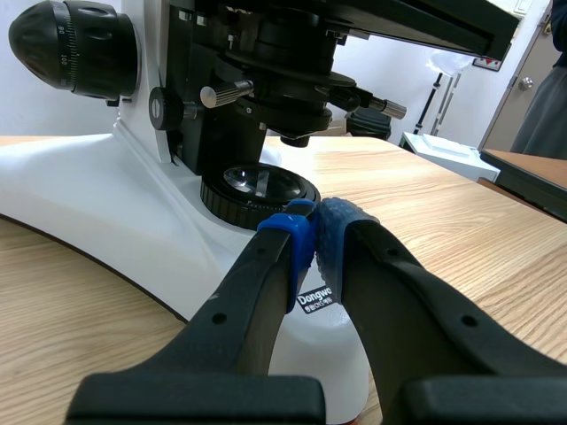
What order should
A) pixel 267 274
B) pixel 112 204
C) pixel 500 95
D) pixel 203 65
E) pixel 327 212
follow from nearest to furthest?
pixel 267 274 → pixel 327 212 → pixel 203 65 → pixel 112 204 → pixel 500 95

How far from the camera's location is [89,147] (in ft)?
0.790

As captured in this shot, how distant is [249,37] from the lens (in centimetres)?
15.7

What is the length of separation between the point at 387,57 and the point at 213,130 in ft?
6.971

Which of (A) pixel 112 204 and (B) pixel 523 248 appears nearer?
(A) pixel 112 204

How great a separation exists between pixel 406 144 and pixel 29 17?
2077mm

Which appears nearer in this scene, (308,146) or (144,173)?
(144,173)

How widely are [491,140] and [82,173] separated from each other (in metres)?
3.152

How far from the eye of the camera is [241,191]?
17.2cm

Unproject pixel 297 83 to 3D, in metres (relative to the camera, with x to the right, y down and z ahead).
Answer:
(0.005, -0.061, 0.157)

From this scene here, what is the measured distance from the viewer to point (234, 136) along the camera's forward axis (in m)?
0.205

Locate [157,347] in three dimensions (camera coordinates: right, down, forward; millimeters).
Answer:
(-69, 69, 184)

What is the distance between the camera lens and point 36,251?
0.745ft

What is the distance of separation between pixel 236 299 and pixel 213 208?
0.103 metres

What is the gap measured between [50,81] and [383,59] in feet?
6.938

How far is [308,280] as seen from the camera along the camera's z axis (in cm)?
16.6

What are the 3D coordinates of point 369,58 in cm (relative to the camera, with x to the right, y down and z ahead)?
(46.9, -90.2, 195.1)

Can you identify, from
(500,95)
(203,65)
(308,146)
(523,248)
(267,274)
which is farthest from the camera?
(500,95)

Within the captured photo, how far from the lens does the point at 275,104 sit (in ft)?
0.533

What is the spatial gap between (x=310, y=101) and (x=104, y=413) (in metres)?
0.146

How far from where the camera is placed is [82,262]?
228 millimetres

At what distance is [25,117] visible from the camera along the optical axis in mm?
1075

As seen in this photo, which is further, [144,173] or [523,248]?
[523,248]
